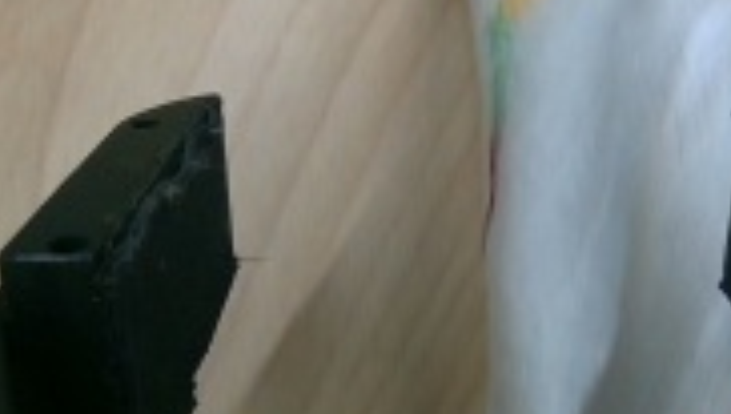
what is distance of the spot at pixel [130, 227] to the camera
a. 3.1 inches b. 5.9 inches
a.
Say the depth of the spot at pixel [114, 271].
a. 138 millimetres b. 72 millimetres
b.
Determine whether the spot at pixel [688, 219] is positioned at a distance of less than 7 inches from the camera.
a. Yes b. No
a.
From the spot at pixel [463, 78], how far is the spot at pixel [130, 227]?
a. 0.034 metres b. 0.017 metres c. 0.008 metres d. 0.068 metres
d.
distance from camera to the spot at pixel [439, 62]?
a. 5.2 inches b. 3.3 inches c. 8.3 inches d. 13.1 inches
a.
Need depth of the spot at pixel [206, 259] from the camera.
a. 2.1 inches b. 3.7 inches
b.
